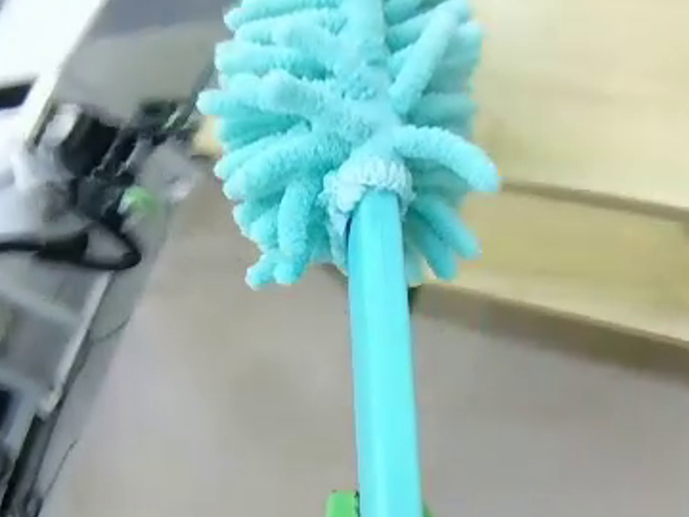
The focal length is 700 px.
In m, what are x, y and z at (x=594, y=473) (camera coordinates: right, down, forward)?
(0.223, 0.186, 0.572)

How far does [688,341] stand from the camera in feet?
1.399

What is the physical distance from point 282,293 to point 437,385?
250 millimetres

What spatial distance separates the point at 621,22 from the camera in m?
0.344

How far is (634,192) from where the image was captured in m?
0.302

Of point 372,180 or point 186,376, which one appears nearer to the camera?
point 372,180

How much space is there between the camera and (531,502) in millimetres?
592

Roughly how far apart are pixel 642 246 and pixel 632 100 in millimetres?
176

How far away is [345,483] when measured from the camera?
0.704 metres

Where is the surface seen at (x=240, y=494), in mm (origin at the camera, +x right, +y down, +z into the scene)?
(-121, 273, 773)

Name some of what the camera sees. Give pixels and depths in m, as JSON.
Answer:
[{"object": "shelf", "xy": [653, 106], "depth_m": 0.314}, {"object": "duster", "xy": [347, 87], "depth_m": 0.153}]

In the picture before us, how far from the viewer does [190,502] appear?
0.810 m

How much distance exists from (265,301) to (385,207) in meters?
0.737

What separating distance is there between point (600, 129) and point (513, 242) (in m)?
0.213

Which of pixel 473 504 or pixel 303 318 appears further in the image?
pixel 303 318

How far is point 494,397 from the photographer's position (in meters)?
0.658

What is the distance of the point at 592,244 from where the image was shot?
491 millimetres

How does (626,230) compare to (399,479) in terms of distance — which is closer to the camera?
(399,479)
